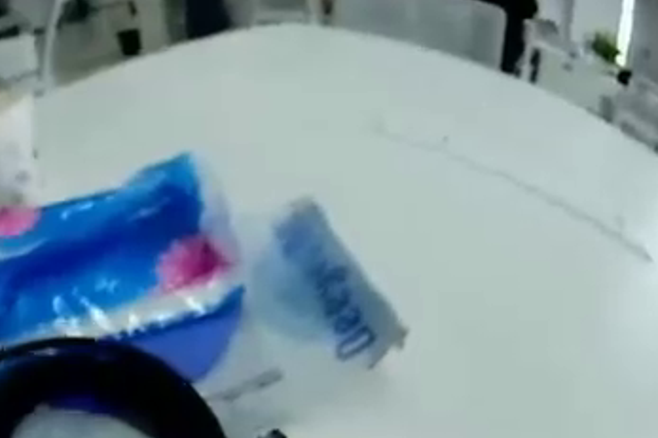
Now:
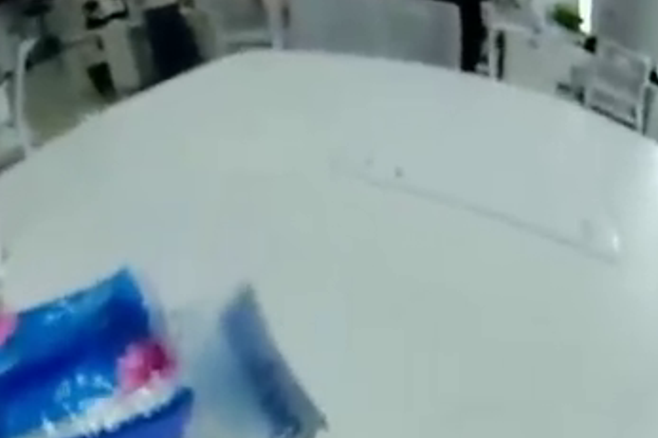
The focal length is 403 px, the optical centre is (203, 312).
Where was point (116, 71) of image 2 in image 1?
[146, 37]
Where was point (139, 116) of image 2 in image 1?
[178, 63]
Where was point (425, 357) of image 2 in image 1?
[483, 301]
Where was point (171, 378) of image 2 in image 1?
[222, 279]
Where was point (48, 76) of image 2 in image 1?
[76, 37]
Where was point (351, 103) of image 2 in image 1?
[395, 78]
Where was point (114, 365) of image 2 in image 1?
[155, 261]
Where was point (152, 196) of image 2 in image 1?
[194, 126]
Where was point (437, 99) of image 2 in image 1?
[478, 90]
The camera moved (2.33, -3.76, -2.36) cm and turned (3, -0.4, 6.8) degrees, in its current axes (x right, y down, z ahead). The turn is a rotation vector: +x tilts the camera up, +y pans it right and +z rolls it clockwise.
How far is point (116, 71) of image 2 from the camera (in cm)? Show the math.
Same point in image 1: (146, 37)
Lens distortion: too large to triangulate
Depth ≈ 351.1 cm
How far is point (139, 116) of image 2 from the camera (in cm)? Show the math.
Same point in image 1: (178, 63)
Lens distortion: too large to triangulate
Depth ≈ 56.5 cm
